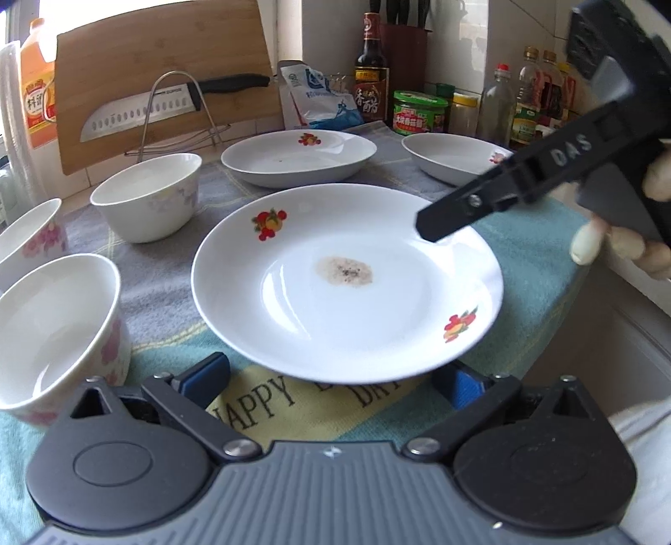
Estimate the distance that separates the point at [196, 150] and the brown stain near [347, 281]. (in mm) A rough figure will do. Format: JSON
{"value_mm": 434}
Hey, which is nearer the camera, the point at [394, 308] or the point at [474, 132]? Format: JSON
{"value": "point at [394, 308]"}
Please tell me the depth of the brown stain near [347, 281] as seen from the camera. (in mm) A rough figure will do. Format: JSON
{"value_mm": 201}
the depth at the point at [537, 120] (mm)? A rough figure will do. Format: JSON
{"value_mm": 489}
Camera-to-point at [115, 313] range (mm)? A rough figure will do. Format: JSON
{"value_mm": 117}
farther from camera: the point at [412, 358] than the point at [512, 306]? Format: JSON
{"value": false}
What's the camera depth reading for the point at [196, 150] (mm)? A rough figure will do. Format: JSON
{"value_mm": 476}
